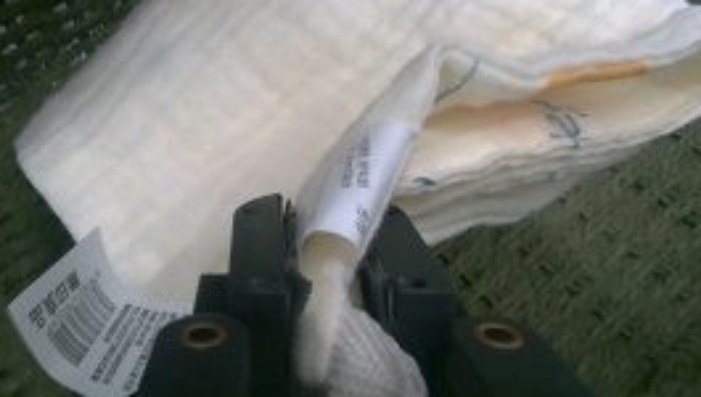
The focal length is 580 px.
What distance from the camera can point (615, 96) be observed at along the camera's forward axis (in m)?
0.119

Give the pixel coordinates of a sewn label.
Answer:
[361,189]

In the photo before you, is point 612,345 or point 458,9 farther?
point 612,345

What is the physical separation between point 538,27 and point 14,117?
0.211m

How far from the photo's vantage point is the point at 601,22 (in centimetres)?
11.4

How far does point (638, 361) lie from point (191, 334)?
0.579 ft

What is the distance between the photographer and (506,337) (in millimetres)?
75

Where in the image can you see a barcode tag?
(83, 318)

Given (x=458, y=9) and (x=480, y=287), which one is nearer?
(x=458, y=9)

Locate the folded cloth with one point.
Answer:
[263,91]

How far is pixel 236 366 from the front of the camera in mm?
64

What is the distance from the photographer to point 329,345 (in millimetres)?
82

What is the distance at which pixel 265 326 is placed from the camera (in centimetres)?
7.9

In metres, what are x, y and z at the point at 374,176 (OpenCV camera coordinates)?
(0.004, -0.004, 0.096)

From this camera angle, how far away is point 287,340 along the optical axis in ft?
0.267

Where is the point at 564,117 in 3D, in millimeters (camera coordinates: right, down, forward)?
(40, -15, 118)

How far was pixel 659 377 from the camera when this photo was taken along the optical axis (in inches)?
7.59

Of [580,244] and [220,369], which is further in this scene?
[580,244]

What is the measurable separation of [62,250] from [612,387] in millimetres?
197

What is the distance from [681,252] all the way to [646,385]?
0.052 metres
